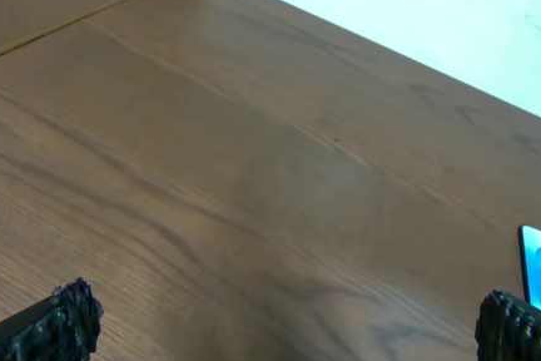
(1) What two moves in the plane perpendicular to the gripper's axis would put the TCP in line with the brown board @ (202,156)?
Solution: 0.105 m to the left, then 0.133 m down
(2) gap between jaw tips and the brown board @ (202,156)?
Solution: 0.423 m
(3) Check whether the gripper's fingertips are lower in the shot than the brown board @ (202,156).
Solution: yes
